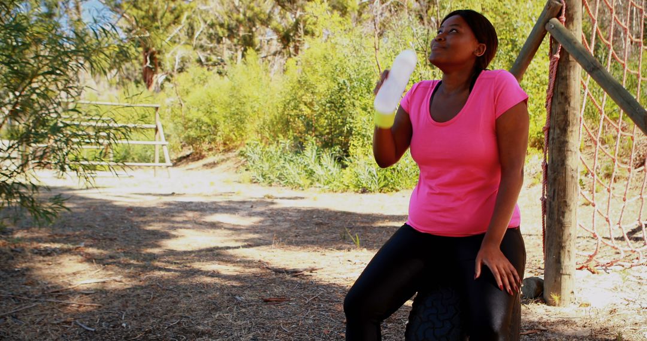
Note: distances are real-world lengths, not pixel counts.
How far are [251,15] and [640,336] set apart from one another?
2484cm

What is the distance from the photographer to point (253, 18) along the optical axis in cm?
2572

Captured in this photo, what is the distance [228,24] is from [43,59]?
2465 centimetres

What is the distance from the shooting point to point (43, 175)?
1109 centimetres

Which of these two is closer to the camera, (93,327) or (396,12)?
(93,327)

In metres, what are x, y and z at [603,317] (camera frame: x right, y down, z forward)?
(1.43, 0.75, 2.84)

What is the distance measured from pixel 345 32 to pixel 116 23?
7.47m

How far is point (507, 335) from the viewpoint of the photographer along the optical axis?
158 cm

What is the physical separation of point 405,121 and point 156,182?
9.29 meters

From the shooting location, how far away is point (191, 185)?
397 inches

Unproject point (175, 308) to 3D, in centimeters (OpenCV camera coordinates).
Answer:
(-85, 79, 318)

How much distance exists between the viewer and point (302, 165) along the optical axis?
9.92m

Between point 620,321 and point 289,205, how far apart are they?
5.08 metres

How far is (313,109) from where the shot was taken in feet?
37.7

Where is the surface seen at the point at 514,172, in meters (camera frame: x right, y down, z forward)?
(0.59, 0.01, 1.71)

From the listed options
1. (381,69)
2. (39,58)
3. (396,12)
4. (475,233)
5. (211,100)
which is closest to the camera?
(475,233)

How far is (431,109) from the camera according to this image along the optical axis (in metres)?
1.91

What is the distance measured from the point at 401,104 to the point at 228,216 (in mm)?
4791

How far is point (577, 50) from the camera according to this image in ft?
8.74

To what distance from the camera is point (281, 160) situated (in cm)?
1036

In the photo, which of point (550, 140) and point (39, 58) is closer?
point (550, 140)

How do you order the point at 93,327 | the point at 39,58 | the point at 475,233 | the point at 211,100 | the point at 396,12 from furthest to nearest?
the point at 211,100 → the point at 396,12 → the point at 39,58 → the point at 93,327 → the point at 475,233

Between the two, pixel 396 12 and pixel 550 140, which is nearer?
pixel 550 140
